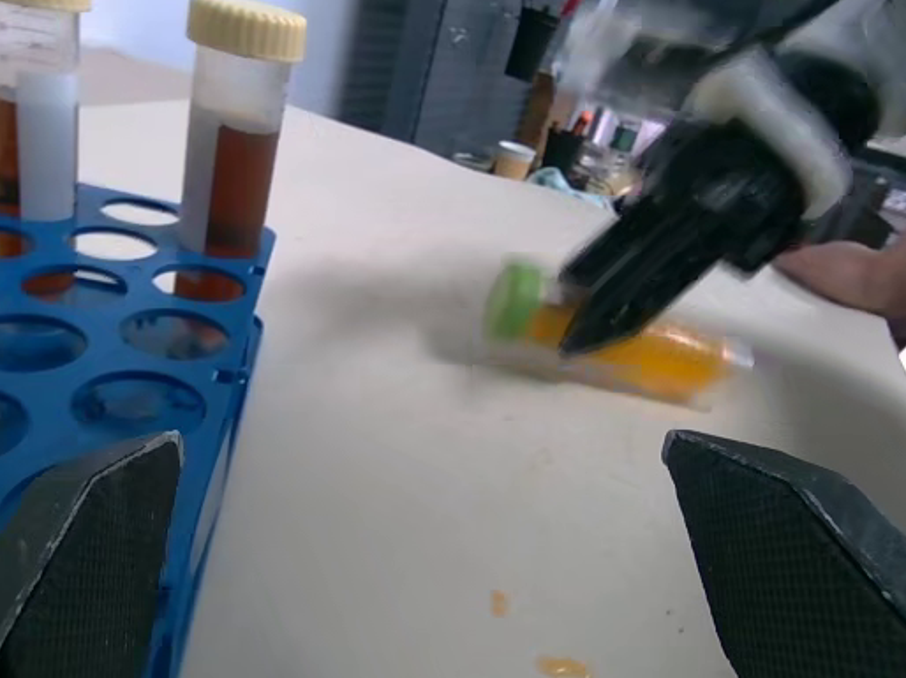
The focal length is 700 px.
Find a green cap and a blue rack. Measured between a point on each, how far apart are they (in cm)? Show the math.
Green cap: pixel (513, 296), depth ≈ 30.2 cm
Blue rack: pixel (106, 361), depth ≈ 16.4 cm
Gap across the image ≈ 13.2 cm
Depth gap = 30.2 − 16.4 = 13.8 cm
Distance = √(gap across the image² + depth gap²) = √(13.2² + 13.8²) = 19.1 cm
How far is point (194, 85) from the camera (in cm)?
20.9
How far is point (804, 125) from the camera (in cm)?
24.2
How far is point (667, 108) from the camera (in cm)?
26.5
